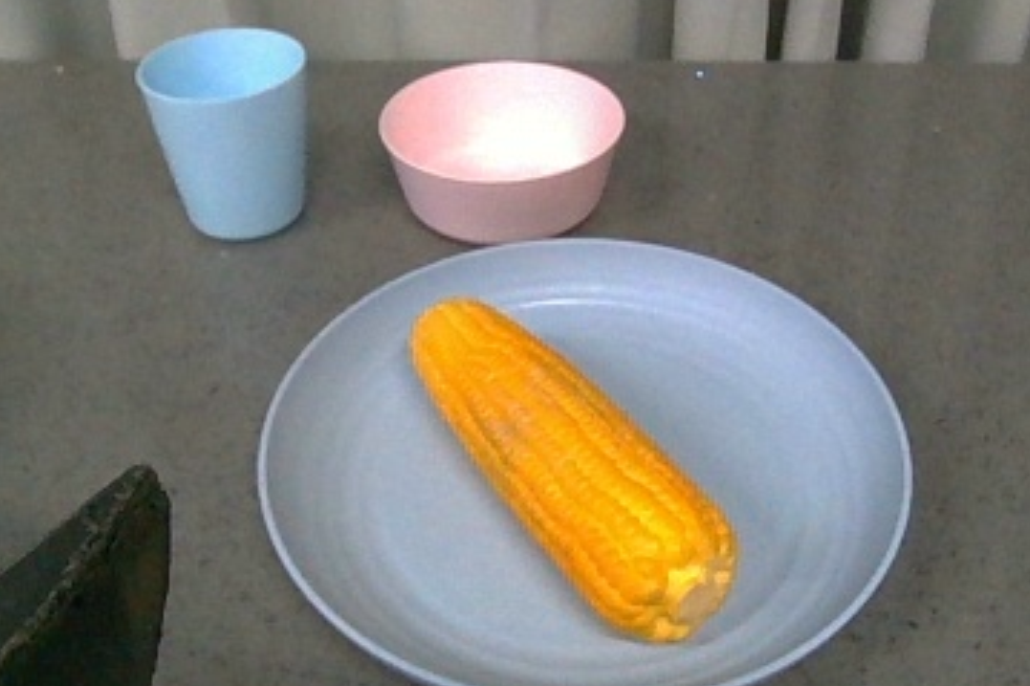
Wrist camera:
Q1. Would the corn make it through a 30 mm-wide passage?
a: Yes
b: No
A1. b

